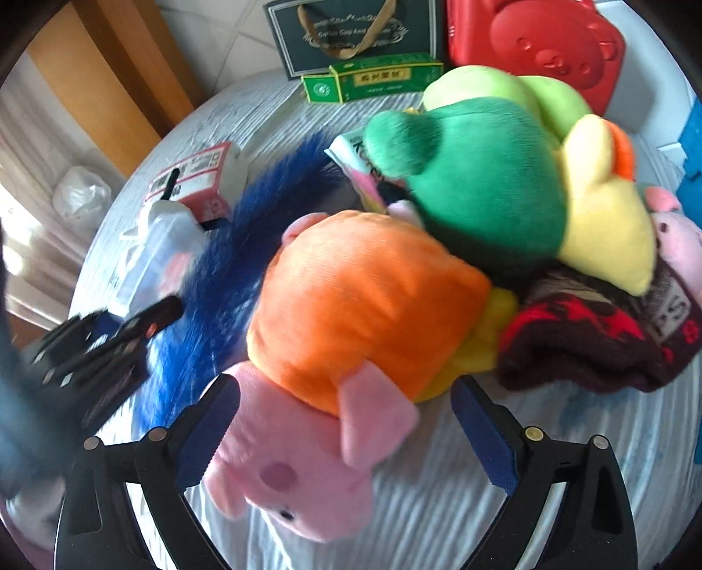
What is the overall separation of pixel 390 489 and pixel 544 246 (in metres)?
0.18

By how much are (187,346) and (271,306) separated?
128 mm

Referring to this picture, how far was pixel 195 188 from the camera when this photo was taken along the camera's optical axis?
221 millimetres

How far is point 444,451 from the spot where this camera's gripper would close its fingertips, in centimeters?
10.1

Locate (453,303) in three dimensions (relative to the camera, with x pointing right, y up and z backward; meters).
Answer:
(0.049, -0.004, -0.122)

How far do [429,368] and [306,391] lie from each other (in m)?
0.06

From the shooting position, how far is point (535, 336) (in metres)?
0.10

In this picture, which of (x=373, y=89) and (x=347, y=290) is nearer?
(x=347, y=290)

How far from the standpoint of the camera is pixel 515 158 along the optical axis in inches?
3.95

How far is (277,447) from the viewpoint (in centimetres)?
10.8

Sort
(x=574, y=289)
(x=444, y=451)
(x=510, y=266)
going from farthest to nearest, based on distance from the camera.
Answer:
1. (x=444, y=451)
2. (x=510, y=266)
3. (x=574, y=289)

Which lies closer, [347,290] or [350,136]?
[347,290]

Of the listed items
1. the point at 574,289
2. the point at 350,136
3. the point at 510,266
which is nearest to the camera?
the point at 574,289

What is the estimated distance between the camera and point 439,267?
121 mm

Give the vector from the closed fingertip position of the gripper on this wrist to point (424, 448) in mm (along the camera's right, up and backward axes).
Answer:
(51, -69, -31)

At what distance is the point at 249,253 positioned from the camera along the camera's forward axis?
0.21 m

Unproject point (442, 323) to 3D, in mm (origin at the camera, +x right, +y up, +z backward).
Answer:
(44, -14, -121)

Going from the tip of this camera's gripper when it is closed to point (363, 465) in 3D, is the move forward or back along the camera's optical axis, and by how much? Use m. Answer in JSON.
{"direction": "back", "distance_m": 0.021}

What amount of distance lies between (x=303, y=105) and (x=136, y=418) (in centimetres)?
46.5

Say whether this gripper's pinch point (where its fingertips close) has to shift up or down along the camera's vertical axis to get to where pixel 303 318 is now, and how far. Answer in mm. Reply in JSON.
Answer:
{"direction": "up", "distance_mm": 25}

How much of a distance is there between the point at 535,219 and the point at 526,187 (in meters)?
0.02

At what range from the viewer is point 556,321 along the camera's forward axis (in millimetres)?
93

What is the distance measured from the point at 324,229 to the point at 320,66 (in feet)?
1.45

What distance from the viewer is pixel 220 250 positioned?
21.4 centimetres

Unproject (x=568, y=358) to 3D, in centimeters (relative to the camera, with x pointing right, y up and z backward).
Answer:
(10.2, -3.0, -9.2)

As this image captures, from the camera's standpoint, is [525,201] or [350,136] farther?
[350,136]

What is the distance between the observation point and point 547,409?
149 mm
